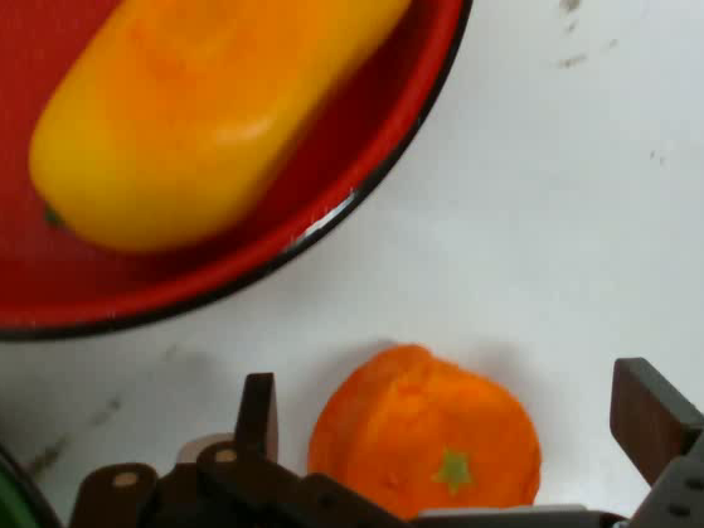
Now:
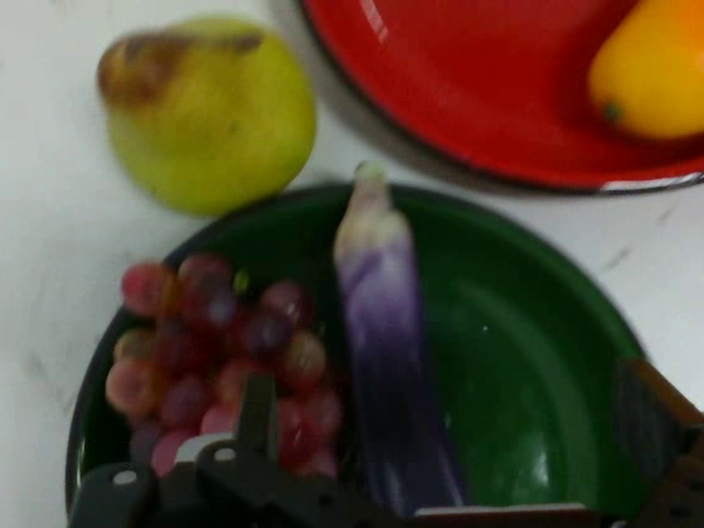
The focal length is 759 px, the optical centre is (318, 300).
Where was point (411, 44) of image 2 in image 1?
out of view
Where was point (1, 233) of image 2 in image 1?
out of view
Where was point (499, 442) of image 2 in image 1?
out of view
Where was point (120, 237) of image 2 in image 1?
out of view
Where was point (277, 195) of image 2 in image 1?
out of view
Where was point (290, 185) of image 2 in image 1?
out of view
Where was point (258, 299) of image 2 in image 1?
out of view
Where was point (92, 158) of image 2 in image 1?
out of view
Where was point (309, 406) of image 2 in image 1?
out of view
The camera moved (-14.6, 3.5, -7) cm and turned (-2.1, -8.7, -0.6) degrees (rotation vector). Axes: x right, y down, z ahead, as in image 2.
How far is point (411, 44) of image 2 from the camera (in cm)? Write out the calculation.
Match in image 1: out of view, so can't triangulate
Depth ≈ 31.4 cm
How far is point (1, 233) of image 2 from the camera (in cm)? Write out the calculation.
Match in image 1: out of view, so can't triangulate
Depth ≈ 33.1 cm
